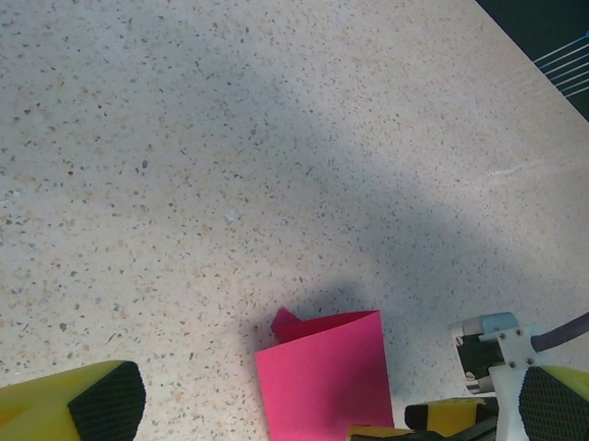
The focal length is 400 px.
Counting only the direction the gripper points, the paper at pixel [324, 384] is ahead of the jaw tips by 12.9 centimetres.
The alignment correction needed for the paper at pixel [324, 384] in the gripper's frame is 0.5 centimetres to the left and 14.2 centimetres down.
